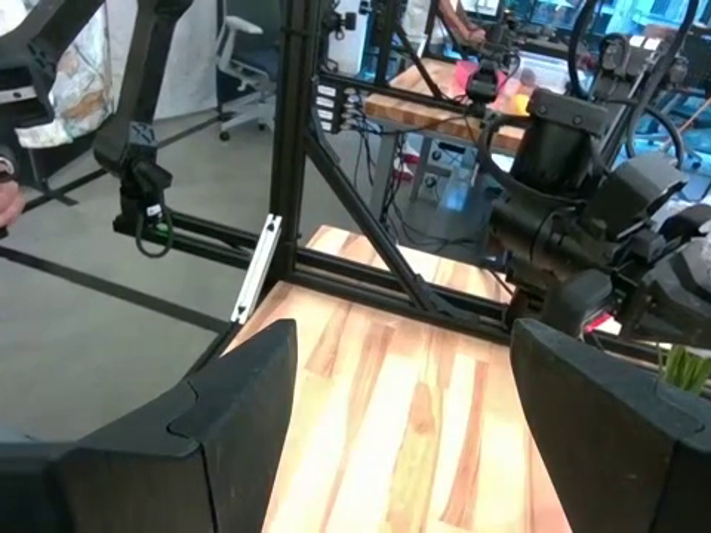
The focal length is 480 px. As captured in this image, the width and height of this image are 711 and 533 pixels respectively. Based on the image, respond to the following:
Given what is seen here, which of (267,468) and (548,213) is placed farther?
(548,213)

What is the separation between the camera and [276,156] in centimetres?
61.8

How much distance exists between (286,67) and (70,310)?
1.626 metres

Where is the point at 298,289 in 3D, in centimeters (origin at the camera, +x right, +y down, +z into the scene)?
(-8.3, 3.4, 71.6)

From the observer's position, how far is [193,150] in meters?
3.109

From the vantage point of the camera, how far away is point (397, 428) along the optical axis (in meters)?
0.529

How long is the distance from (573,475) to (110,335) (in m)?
1.885

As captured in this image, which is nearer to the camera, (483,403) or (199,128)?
(483,403)

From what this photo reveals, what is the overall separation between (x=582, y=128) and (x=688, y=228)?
0.106 metres

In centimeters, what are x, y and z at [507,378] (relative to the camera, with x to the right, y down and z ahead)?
(19.6, 14.4, 61.5)

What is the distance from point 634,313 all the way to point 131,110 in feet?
2.195

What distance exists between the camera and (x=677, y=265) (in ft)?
1.041

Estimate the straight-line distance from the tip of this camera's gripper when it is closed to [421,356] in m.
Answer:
0.537

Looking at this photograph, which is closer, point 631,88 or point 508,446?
point 631,88

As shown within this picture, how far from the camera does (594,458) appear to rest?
0.245 ft

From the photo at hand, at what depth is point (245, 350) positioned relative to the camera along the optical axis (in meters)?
0.087

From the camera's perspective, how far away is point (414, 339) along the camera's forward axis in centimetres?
65.5

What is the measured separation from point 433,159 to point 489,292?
2229mm

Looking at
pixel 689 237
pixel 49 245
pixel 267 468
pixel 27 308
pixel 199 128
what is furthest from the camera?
pixel 199 128

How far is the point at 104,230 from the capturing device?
225.5cm

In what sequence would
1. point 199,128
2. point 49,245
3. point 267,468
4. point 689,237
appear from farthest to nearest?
point 199,128
point 49,245
point 689,237
point 267,468

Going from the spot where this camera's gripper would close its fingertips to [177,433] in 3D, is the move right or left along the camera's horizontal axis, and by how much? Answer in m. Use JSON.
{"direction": "left", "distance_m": 0.036}

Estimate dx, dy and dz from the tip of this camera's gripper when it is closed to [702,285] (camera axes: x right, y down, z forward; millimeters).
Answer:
(217, -5, 200)

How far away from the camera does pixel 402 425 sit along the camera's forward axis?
21.03 inches

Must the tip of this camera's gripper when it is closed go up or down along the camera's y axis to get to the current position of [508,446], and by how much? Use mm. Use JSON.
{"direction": "down", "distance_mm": 182}

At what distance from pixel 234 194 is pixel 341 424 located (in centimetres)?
232.5

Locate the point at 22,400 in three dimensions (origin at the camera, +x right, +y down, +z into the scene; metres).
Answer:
(-0.994, 0.401, 1.462)
